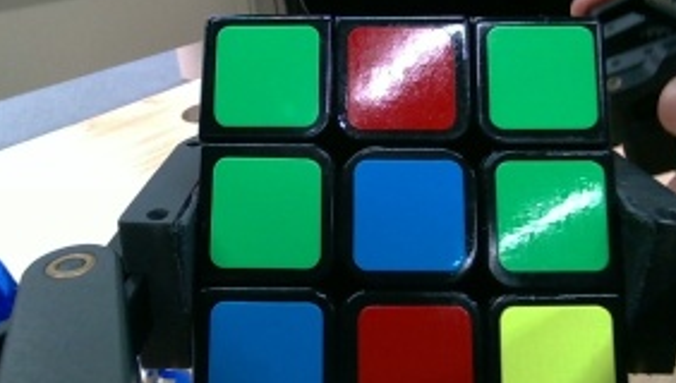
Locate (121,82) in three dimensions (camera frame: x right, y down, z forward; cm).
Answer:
(-80.1, -40.3, 188.7)

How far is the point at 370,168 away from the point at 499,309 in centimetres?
2.7

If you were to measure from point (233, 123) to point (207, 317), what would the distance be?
0.028 metres

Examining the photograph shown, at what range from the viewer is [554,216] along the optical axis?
0.076 m

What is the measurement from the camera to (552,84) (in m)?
0.077

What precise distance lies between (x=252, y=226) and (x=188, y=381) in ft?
0.503

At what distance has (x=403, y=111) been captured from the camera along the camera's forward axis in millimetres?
77

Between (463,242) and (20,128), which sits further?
(20,128)

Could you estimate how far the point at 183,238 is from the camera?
0.071 meters

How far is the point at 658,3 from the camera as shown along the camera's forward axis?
18.2 centimetres

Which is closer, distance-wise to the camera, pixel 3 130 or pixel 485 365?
pixel 485 365

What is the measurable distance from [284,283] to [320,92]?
2.9 cm

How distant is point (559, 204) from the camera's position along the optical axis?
7.6 centimetres

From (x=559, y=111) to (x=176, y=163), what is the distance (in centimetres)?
6.2

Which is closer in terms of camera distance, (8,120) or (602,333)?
(602,333)

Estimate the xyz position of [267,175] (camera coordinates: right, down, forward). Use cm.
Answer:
(-1.0, -0.2, 7.6)

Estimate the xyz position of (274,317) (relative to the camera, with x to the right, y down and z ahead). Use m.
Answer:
(-0.009, 0.018, 0.075)

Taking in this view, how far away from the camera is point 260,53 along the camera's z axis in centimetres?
7.7

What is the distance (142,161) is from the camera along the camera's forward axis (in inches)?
16.66

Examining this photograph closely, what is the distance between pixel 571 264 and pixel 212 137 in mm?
55

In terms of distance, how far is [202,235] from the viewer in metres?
0.076
